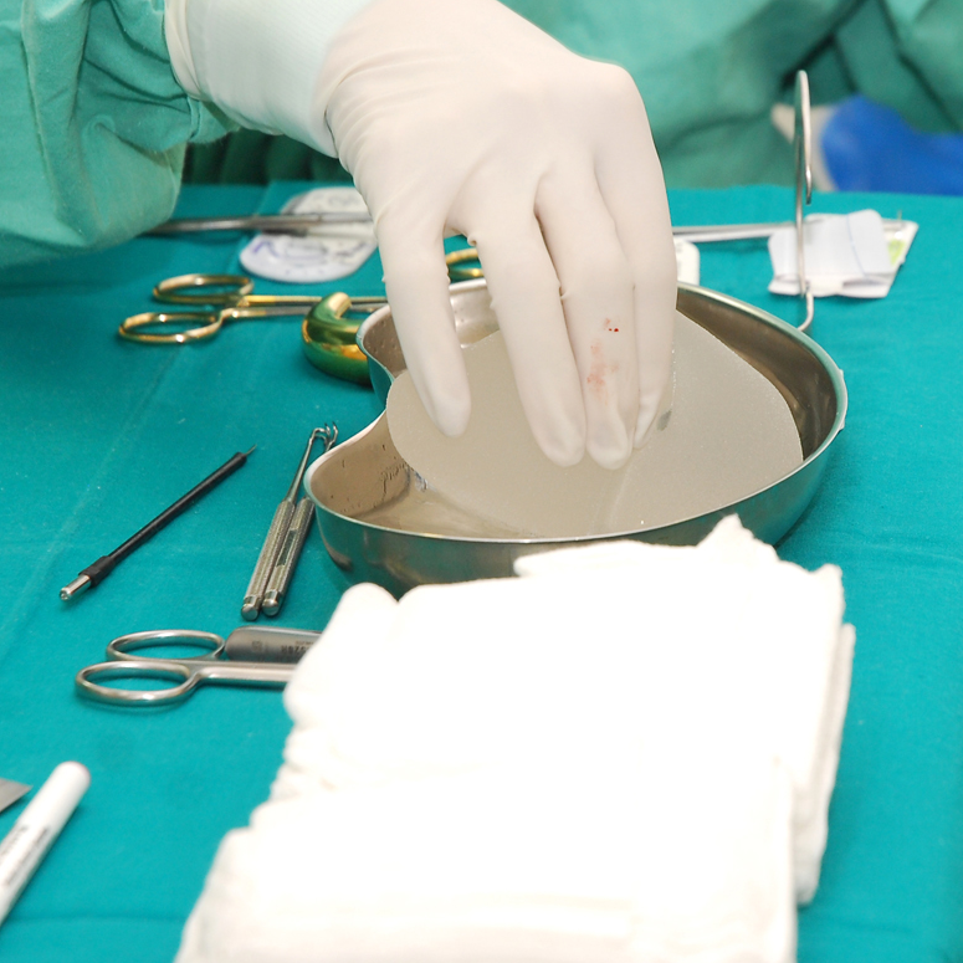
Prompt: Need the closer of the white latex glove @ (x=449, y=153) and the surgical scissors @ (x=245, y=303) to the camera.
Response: the white latex glove

